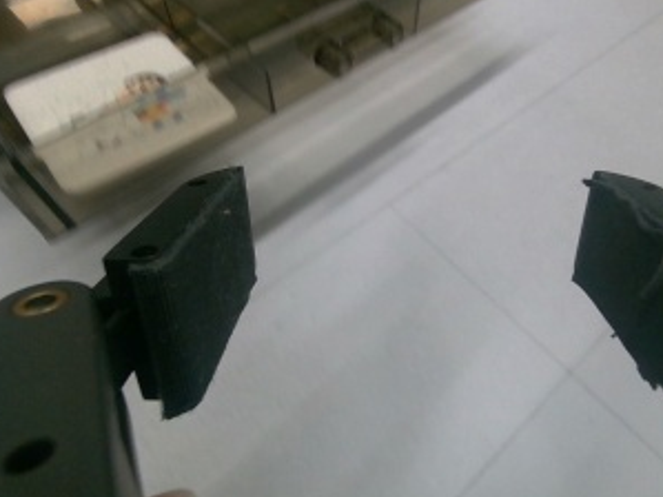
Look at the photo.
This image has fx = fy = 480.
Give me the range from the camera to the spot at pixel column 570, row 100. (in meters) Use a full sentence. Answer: The z-distance from the camera to the spot at pixel column 570, row 100 is 0.22 meters.
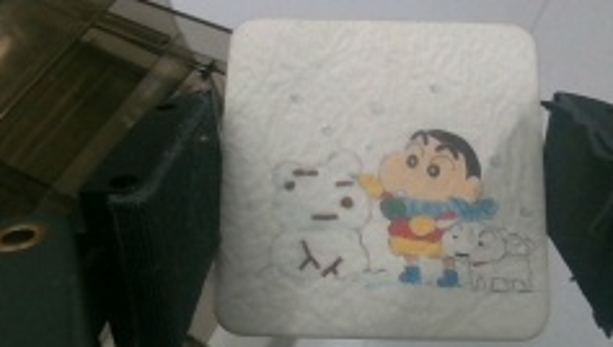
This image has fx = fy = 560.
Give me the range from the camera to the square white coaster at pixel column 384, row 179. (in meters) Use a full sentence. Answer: The z-distance from the camera to the square white coaster at pixel column 384, row 179 is 0.09 meters.
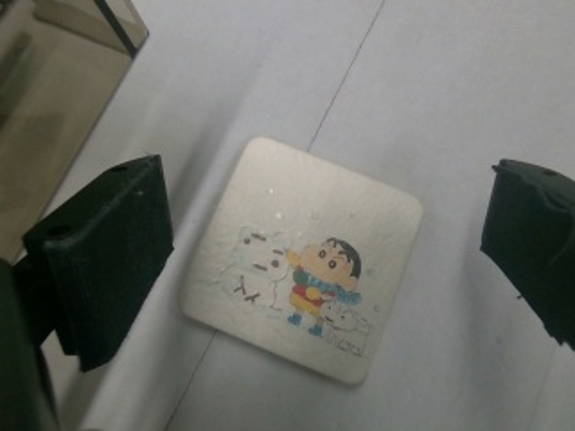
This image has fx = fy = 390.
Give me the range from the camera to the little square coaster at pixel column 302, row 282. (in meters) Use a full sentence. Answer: The z-distance from the camera to the little square coaster at pixel column 302, row 282 is 0.11 meters.
